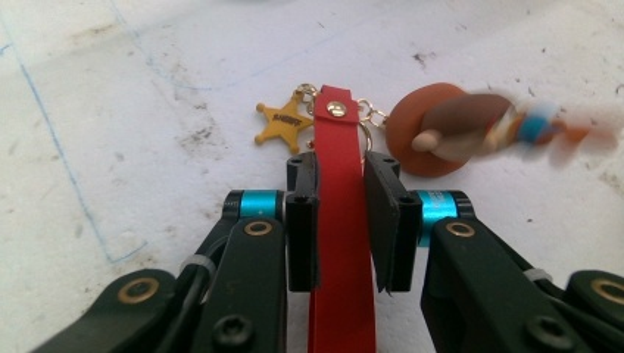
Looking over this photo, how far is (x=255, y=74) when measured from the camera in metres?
0.162

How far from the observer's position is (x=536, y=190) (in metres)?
0.133

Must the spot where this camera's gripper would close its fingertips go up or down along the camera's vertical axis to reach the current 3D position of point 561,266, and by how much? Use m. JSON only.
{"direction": "down", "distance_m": 0.026}

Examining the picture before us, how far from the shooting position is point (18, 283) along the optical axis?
0.362 feet

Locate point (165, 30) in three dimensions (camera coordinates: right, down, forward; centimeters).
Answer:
(-8.2, -8.2, 17.8)

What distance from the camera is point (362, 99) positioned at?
0.154 meters

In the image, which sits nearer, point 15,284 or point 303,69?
point 15,284

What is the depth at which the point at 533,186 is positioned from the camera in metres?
0.134

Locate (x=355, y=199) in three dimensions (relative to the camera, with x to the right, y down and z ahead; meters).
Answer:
(0.013, 0.007, 0.100)

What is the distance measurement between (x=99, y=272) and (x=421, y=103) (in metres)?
0.128

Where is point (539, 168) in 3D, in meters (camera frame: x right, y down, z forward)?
(0.099, -0.004, 0.139)

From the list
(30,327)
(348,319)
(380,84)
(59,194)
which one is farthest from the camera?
(380,84)

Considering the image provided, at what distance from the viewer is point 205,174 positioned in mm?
133

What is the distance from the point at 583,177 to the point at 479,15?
113mm

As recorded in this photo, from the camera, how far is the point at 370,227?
0.309 feet

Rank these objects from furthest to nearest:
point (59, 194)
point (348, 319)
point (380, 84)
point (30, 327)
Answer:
1. point (380, 84)
2. point (59, 194)
3. point (30, 327)
4. point (348, 319)

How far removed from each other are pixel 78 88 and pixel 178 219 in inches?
3.64

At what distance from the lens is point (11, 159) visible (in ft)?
0.441

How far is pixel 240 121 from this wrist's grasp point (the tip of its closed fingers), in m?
0.064

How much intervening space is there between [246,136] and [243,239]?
0.269ft

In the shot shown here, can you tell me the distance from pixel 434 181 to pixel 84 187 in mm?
140

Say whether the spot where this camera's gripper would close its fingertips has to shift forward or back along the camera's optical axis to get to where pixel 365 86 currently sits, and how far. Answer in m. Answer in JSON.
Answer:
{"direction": "forward", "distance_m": 0.047}

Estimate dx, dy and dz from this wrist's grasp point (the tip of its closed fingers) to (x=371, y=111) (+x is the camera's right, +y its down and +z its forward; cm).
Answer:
(1.8, -3.8, 3.6)

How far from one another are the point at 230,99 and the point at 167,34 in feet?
0.205

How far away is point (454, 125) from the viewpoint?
0.323ft

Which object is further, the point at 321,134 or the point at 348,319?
the point at 321,134

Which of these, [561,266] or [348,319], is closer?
[348,319]
